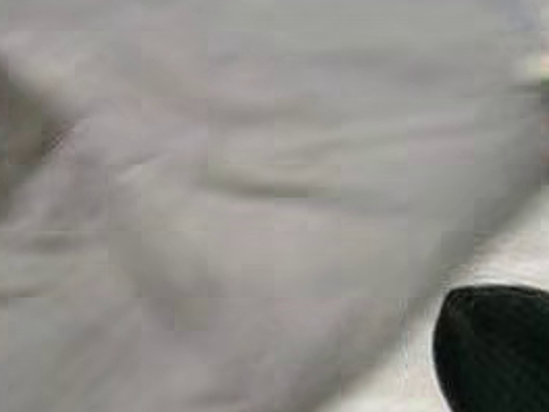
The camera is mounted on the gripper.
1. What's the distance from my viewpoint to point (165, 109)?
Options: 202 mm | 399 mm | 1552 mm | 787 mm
399 mm
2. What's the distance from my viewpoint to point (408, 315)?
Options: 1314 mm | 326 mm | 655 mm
326 mm
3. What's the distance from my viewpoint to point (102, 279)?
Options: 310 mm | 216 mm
310 mm
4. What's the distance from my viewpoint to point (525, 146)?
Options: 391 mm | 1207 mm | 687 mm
391 mm
